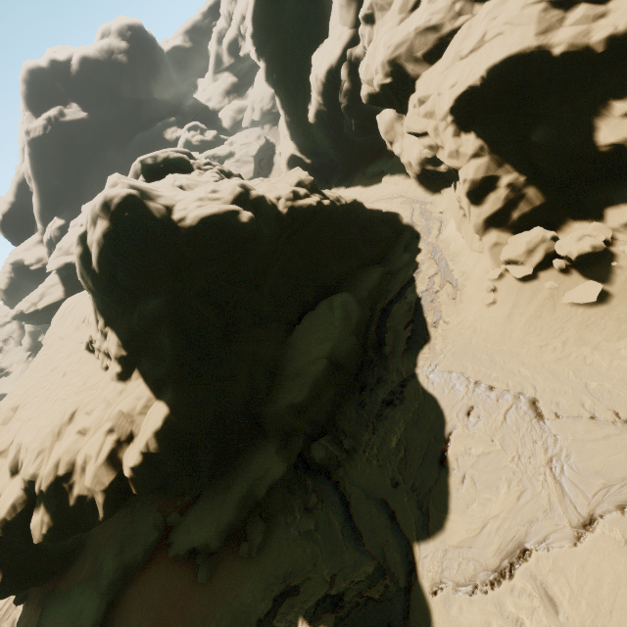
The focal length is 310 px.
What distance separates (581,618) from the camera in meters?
6.20

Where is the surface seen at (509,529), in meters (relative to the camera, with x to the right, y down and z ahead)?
(4.81, 5.29, 7.68)

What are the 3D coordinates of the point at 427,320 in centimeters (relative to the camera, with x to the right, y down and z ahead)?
(505, 33, 1388)

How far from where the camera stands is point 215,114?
75.5 meters

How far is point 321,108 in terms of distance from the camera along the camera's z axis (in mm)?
30797

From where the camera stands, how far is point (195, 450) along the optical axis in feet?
36.1

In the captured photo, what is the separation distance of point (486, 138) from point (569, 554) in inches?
515

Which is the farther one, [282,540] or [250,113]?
[250,113]

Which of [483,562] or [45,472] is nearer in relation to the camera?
[483,562]

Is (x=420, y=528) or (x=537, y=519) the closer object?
(x=537, y=519)

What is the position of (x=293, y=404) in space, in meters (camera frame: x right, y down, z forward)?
(-0.80, 3.63, 12.55)

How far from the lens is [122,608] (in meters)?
11.7

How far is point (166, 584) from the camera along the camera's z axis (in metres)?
11.4

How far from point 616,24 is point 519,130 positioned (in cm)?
334

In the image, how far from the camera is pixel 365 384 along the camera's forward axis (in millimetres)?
13273

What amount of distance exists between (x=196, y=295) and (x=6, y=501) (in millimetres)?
11233

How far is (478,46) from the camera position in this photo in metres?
12.0

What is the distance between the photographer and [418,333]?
13.7 meters

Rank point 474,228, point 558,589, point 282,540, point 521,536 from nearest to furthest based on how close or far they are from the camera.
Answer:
point 558,589, point 521,536, point 282,540, point 474,228

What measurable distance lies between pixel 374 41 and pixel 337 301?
13.7m

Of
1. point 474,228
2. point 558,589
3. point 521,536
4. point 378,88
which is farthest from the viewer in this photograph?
point 378,88

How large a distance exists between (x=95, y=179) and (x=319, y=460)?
259ft

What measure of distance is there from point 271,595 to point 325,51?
35.5m
